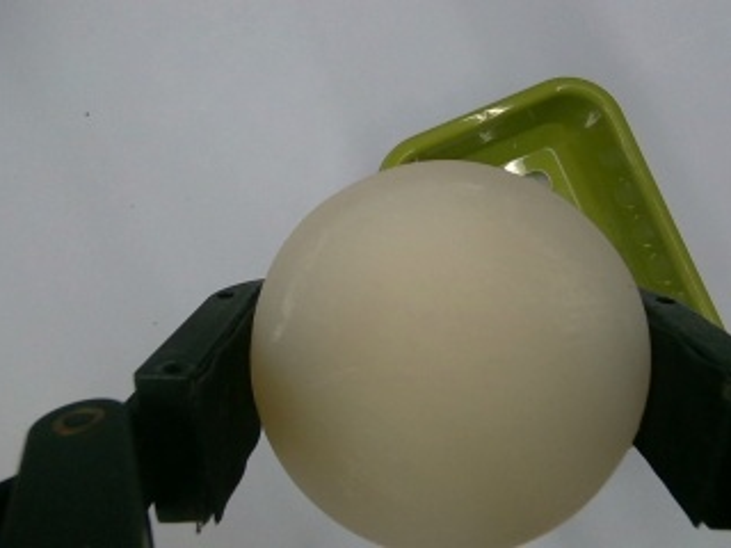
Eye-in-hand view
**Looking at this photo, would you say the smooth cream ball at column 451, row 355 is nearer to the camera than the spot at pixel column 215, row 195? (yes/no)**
yes

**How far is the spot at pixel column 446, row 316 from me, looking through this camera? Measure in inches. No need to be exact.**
3

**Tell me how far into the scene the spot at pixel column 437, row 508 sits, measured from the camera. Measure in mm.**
74

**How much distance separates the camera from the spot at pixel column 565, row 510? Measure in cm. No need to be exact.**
7

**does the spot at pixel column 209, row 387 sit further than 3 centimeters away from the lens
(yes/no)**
yes

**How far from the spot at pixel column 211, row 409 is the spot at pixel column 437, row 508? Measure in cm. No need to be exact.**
4

